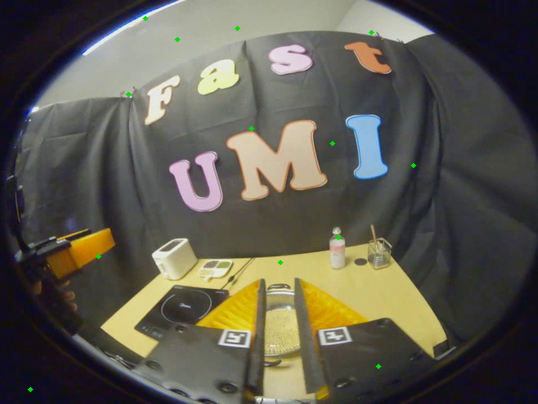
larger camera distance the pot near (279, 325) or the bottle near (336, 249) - the bottle
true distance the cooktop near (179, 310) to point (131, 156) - 861 millimetres
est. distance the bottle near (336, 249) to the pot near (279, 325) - 373 millimetres
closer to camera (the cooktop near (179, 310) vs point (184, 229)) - the cooktop near (179, 310)
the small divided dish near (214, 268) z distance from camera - 776 millimetres
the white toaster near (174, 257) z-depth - 717 millimetres
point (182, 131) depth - 719 millimetres
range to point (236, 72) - 618 millimetres
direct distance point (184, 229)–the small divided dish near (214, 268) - 285 millimetres
